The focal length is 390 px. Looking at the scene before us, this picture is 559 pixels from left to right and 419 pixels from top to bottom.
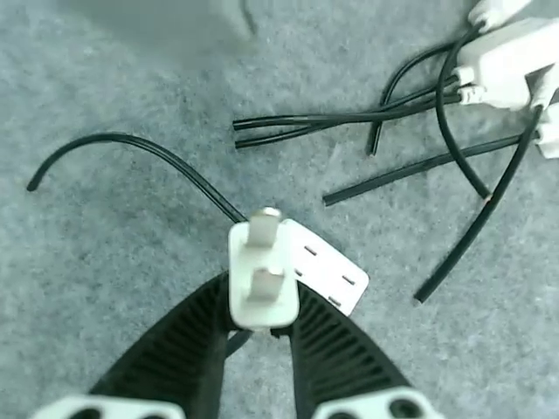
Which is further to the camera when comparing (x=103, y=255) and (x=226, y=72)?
(x=226, y=72)

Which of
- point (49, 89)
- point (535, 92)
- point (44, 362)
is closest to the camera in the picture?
point (44, 362)

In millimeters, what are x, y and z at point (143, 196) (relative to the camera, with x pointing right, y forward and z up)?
(-69, 187, 6)

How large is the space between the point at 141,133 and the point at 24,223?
6.6 cm

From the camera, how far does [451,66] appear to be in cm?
22.1

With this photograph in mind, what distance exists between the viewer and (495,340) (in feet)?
0.65

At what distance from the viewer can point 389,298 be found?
196 mm

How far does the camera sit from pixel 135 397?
7.6cm

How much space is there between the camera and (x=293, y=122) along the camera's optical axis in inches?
7.93

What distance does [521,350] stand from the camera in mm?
199

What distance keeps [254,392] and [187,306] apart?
0.09 metres

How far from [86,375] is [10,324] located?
0.04m

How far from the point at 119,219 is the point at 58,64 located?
3.35 inches

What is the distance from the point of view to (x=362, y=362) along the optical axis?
8.7 cm

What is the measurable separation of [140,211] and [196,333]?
0.348 ft

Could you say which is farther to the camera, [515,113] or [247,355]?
[515,113]

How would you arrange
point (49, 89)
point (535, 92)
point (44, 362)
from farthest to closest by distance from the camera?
point (535, 92) → point (49, 89) → point (44, 362)

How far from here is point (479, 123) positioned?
226mm

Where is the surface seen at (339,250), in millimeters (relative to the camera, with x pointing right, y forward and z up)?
(25, 197, -20)

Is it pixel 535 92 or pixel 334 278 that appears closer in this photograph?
pixel 334 278

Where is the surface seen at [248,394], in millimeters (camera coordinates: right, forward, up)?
(-18, 177, -83)

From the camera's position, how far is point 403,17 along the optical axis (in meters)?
0.23

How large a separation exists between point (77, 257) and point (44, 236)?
17mm
